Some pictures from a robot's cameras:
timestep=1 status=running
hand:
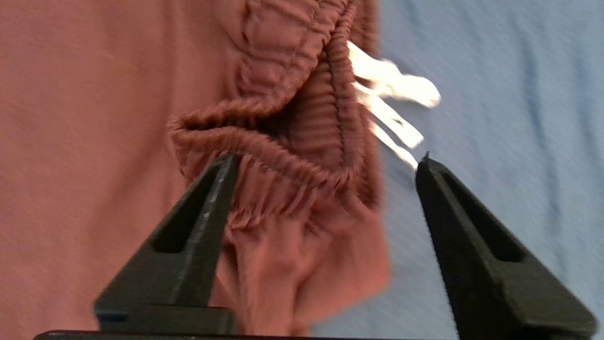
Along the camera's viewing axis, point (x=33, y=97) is six inches out.
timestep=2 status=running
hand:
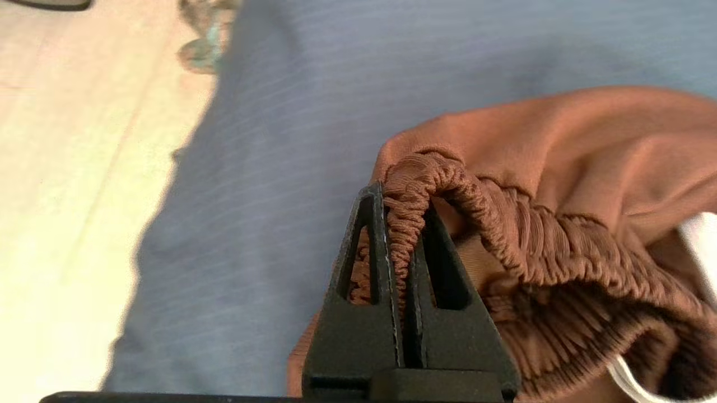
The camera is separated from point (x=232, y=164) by seven inches.
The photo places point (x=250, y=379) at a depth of six inches.
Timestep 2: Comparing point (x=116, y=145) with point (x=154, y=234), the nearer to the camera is point (x=154, y=234).
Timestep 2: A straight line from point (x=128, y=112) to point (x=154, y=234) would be thirty-two inches long.
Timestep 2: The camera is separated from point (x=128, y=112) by thirty-three inches.
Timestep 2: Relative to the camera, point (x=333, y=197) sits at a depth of seven inches.
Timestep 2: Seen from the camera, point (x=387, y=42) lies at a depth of eight inches.
